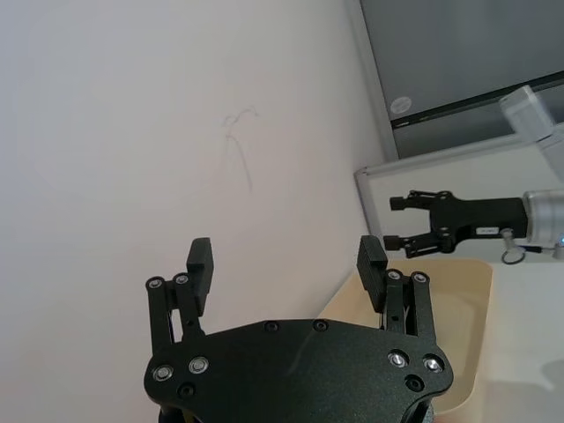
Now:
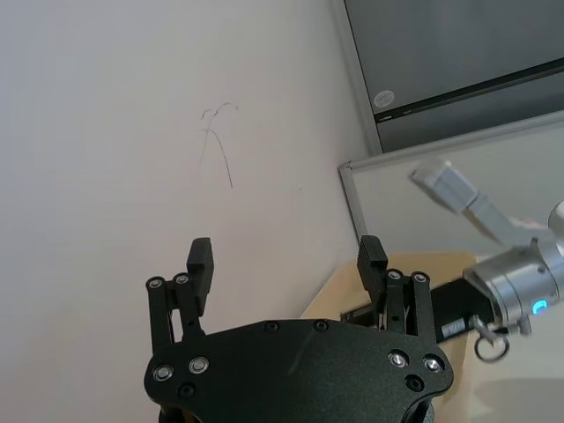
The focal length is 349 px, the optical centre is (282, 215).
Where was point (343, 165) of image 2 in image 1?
[359, 170]
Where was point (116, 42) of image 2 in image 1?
[145, 54]
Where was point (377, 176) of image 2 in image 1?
[393, 182]
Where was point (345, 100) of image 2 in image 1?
[362, 107]
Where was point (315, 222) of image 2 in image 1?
[331, 227]
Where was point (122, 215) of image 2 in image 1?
[148, 217]
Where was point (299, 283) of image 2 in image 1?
[314, 286]
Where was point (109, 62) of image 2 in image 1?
[138, 72]
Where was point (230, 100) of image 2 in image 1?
[250, 108]
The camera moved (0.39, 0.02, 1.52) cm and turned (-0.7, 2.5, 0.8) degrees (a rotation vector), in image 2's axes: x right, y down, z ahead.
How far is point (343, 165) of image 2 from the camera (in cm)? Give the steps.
Same point in image 1: (359, 170)
Lens distortion: small
With the camera's turn undone = (359, 170) rotated by (0.7, -2.5, -0.8) degrees = (343, 165)
Disparity in x = 343 − 343 = 0 px, too small to triangulate
Depth ≈ 93.1 cm
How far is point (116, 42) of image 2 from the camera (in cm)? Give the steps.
Same point in image 1: (145, 54)
Lens distortion: small
With the camera's turn undone = (145, 54) rotated by (0.7, -2.5, -0.8) degrees = (124, 48)
Disparity in x = 124 − 116 = 8 px, too small to triangulate
Depth ≈ 45.1 cm
